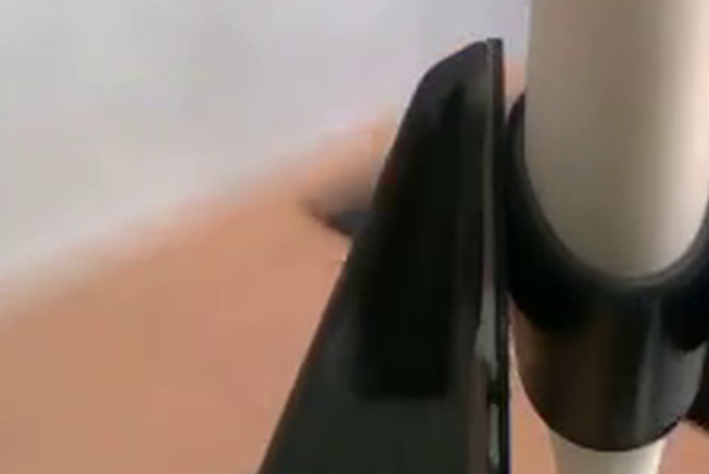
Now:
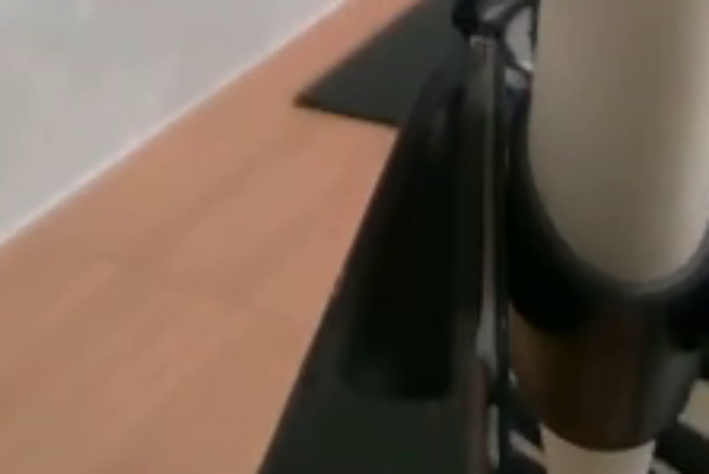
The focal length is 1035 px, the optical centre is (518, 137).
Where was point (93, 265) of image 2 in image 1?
[111, 318]
